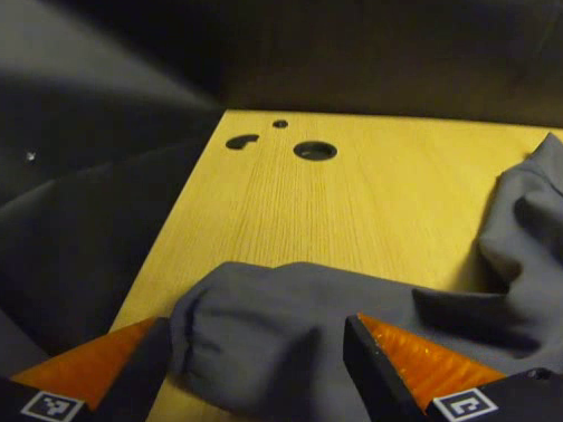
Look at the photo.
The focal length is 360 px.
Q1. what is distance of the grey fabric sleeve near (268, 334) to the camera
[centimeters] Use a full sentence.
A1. The estimated depth of the grey fabric sleeve near (268, 334) from the camera is 20.1 cm.

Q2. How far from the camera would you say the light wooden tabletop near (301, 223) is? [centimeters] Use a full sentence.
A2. The depth at the light wooden tabletop near (301, 223) is 32.6 cm.

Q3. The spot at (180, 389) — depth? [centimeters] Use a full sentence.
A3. The distance from the camera to the spot at (180, 389) comes out to 17.9 cm.

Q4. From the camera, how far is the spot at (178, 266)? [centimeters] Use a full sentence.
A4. The camera is separated from the spot at (178, 266) by 28.2 cm.

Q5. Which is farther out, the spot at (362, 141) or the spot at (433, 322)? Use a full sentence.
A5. Given the spot at (362, 141) and the spot at (433, 322), the farther one from the lens is the spot at (362, 141).

